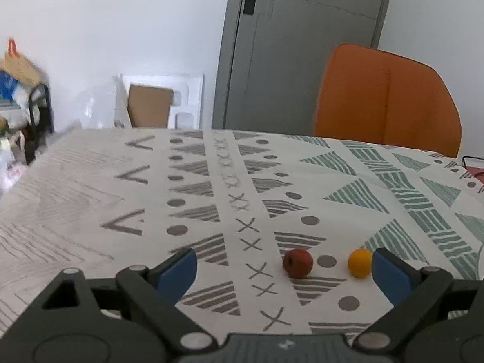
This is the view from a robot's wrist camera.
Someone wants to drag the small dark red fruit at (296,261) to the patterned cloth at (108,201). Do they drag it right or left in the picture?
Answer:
left
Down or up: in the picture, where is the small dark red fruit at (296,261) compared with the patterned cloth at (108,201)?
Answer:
down
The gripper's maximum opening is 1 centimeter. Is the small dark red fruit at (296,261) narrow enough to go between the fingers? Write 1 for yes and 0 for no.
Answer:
0
